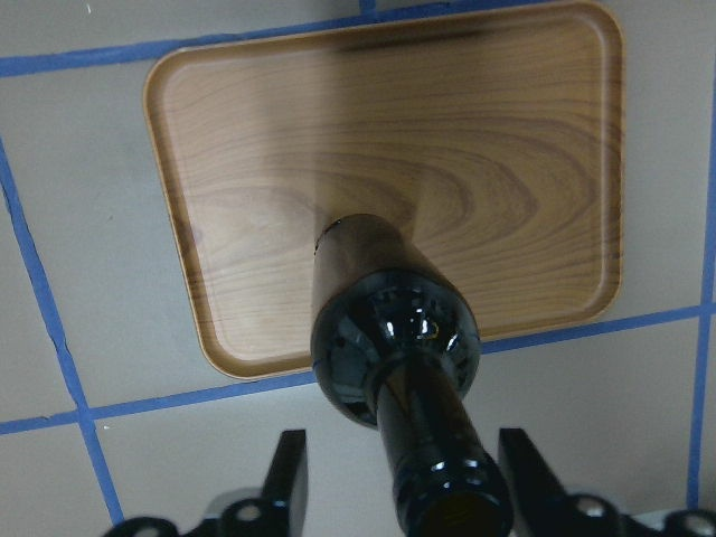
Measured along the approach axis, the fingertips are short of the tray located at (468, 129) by 20.4 cm.
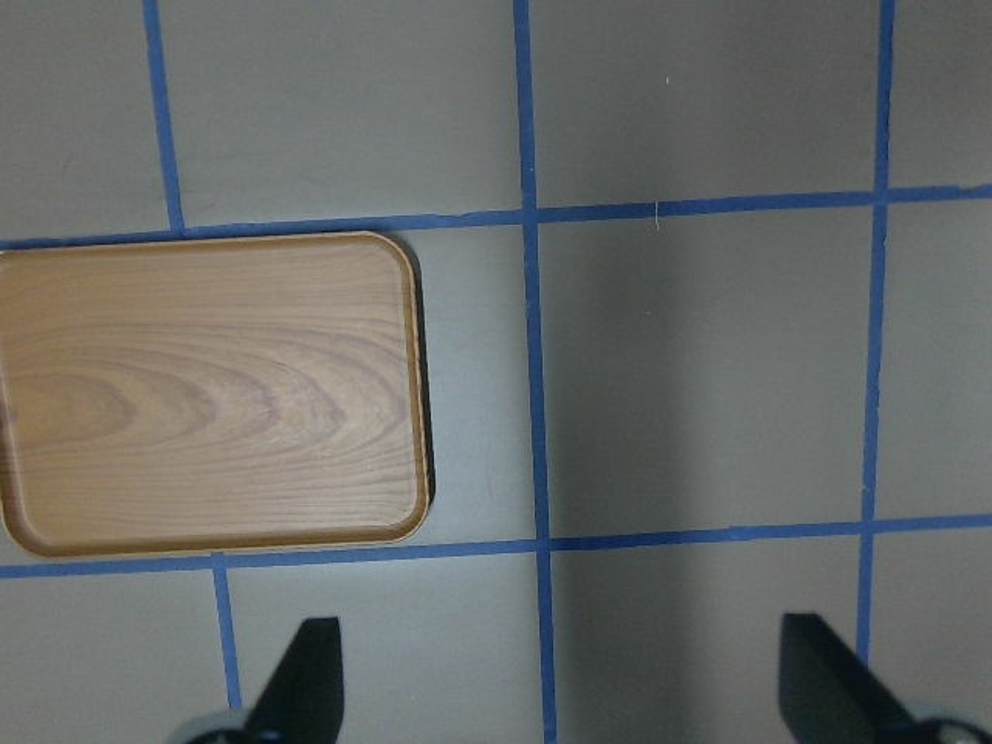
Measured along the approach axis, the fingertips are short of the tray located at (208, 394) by 35.6 cm.
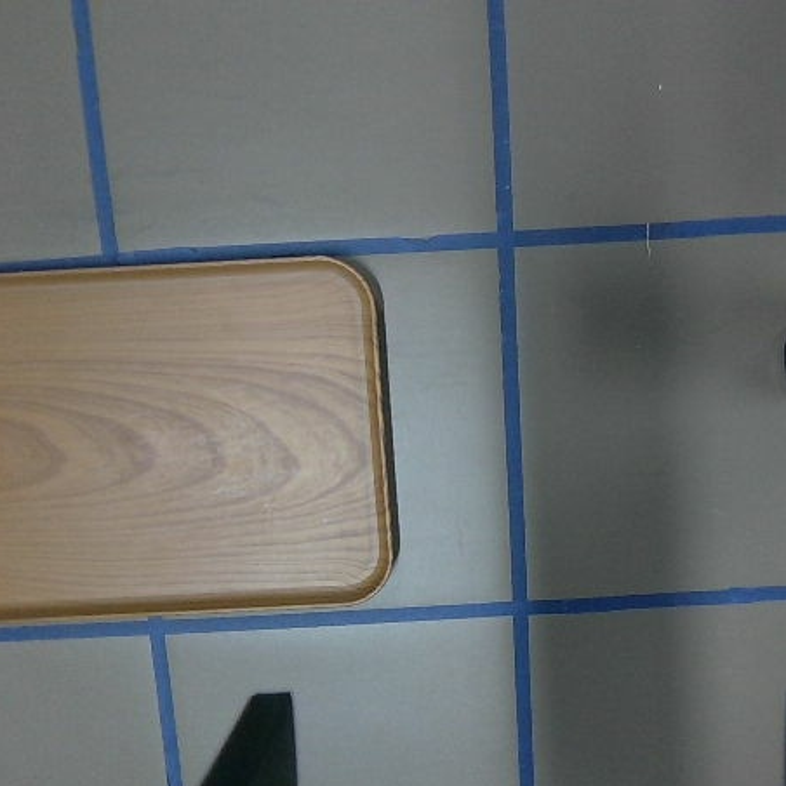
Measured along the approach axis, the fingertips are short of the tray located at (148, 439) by 35.6 cm.
